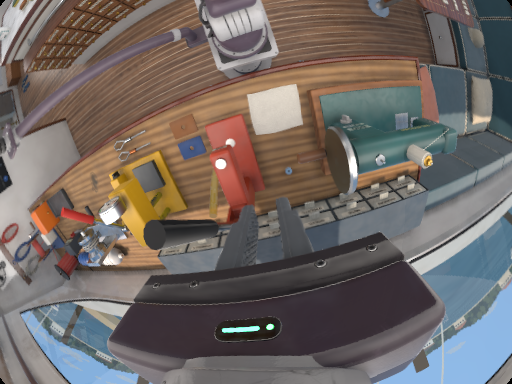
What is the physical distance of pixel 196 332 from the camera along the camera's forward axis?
0.044 metres

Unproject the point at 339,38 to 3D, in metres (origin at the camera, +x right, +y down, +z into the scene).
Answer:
(0.635, -1.167, 1.019)

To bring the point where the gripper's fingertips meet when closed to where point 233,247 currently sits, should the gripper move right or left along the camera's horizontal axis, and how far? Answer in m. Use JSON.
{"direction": "left", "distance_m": 0.025}

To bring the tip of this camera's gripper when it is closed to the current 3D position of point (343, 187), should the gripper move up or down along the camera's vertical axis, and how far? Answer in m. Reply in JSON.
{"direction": "up", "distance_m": 0.029}

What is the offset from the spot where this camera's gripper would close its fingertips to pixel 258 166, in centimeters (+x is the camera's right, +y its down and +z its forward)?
(-0.3, -10.0, 41.3)

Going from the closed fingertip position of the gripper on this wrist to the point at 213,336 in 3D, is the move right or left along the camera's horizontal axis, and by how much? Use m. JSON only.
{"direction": "left", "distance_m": 0.023}

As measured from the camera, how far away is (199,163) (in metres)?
0.611

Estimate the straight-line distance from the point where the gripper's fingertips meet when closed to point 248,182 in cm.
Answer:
38.5

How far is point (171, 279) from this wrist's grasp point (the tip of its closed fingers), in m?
0.122

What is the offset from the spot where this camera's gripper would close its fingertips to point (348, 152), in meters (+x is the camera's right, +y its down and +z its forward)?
(0.145, -0.087, 0.106)

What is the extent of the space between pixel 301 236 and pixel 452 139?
508mm

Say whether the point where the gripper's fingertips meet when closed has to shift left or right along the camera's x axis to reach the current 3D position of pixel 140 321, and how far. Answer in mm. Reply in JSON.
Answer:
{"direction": "left", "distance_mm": 53}

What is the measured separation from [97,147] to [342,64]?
0.918m

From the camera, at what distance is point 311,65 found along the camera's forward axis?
0.453 meters

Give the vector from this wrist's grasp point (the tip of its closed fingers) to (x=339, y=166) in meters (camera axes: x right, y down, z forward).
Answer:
(0.154, -0.070, 0.165)

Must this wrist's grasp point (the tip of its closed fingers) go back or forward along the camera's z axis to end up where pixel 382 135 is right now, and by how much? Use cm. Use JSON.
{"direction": "forward", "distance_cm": 13.8}

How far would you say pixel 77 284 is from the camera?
0.898 m

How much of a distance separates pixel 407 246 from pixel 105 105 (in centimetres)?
232.7

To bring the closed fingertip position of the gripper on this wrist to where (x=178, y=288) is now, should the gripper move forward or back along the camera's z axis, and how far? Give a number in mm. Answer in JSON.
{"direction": "back", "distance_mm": 117}

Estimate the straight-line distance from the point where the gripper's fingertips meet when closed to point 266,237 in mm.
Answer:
437
